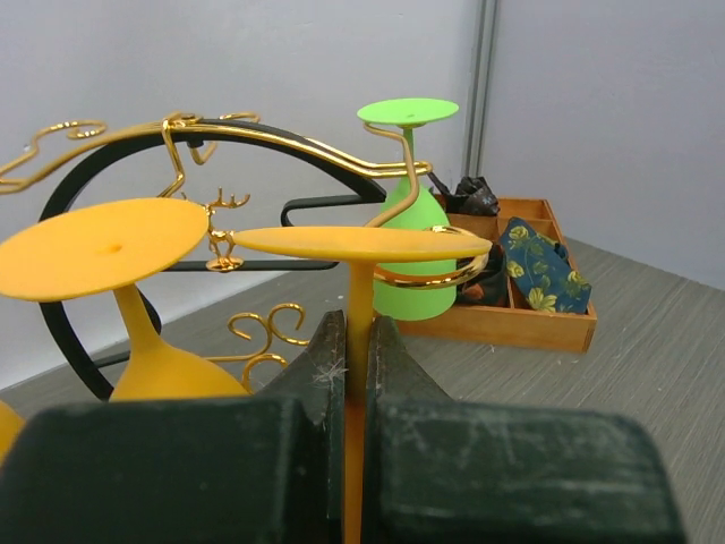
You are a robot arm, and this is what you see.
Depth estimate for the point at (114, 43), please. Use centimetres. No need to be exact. 44 centimetres
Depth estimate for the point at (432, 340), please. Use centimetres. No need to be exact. 52 centimetres
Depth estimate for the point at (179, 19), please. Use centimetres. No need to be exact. 47 centimetres
